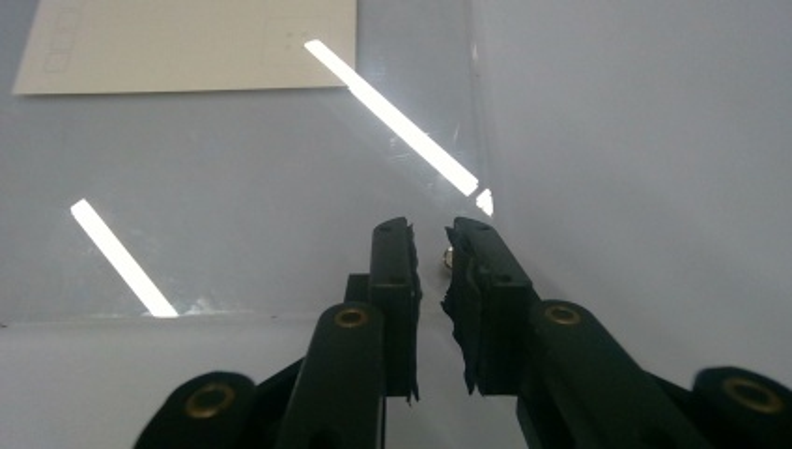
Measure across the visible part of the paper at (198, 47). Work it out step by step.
Actual size ≈ 13.6 cm
Edges: (27, 46), (356, 48)
Apparent size = √((356 − 27)² + (48 − 46)²) = 329 px
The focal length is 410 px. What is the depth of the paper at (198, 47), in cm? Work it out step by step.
Distance = focal length × actual size ÷ apparent size = 410 × 13.6 ÷ 329 = 16.9 cm
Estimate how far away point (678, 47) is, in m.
0.166
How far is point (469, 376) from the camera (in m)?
0.083
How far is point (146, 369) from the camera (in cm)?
13.0
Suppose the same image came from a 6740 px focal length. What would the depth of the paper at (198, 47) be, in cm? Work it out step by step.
Distance = focal length × actual size ÷ apparent size = 6740 × 13.6 ÷ 329 = 278.6 cm
